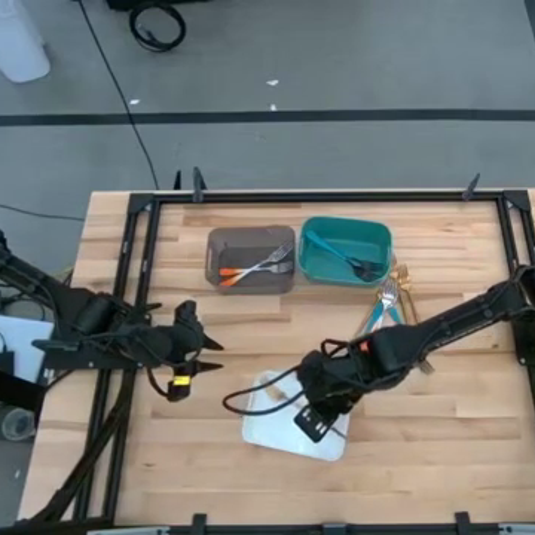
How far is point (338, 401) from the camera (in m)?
0.786
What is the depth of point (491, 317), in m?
0.657
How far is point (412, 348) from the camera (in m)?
0.684
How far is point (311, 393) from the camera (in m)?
0.708
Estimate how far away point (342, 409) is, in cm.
79.5
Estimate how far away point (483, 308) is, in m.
0.665
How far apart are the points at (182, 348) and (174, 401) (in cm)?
10.3
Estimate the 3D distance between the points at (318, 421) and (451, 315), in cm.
27.5
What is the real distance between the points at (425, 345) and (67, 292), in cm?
56.3
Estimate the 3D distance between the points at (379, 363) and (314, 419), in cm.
15.7
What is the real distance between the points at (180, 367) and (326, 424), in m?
0.279
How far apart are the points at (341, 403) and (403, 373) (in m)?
0.150
